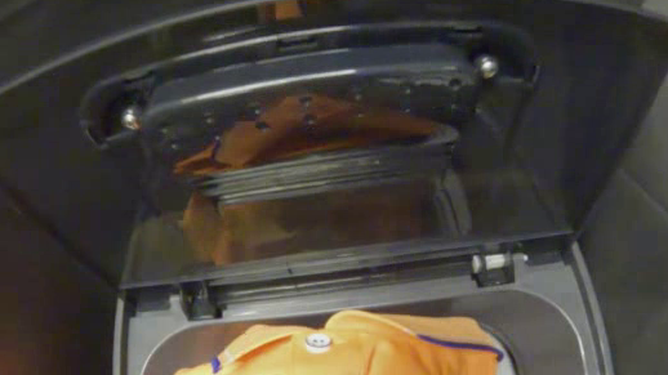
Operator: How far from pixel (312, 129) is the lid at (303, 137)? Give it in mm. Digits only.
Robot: 7
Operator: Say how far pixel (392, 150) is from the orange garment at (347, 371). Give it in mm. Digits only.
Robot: 118
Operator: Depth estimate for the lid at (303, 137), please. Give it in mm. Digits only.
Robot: 187
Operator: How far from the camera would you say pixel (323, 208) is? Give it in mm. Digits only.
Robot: 232
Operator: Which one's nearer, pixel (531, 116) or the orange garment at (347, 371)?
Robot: orange garment at (347, 371)
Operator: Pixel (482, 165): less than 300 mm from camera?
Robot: Yep
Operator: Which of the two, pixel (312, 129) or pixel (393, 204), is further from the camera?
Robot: pixel (393, 204)
